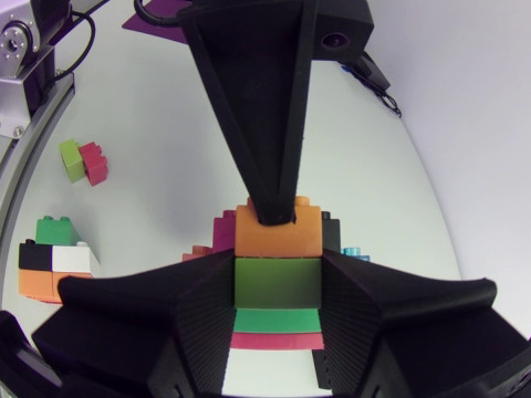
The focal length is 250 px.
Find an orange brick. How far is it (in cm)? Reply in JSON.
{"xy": [289, 241], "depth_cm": 9.1}
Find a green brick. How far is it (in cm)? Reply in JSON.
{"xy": [277, 282], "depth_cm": 8.8}
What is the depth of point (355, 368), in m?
0.048
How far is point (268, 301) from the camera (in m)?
0.087
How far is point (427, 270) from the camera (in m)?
0.447
